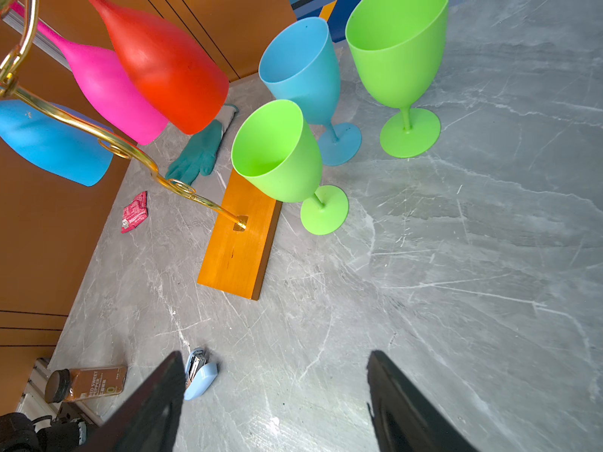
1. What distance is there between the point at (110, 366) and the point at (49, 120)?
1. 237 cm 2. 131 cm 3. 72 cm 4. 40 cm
4.
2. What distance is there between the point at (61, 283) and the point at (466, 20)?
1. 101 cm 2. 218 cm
1.
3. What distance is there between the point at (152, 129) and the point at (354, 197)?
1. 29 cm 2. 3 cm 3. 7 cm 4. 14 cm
1.
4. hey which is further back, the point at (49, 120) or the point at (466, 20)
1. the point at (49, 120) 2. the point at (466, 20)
2.
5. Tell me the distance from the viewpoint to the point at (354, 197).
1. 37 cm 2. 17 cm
1.
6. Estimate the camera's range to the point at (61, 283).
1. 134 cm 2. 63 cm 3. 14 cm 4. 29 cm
2.
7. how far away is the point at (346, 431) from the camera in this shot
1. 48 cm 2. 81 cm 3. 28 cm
3.
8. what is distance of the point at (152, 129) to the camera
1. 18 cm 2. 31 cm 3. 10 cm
2.
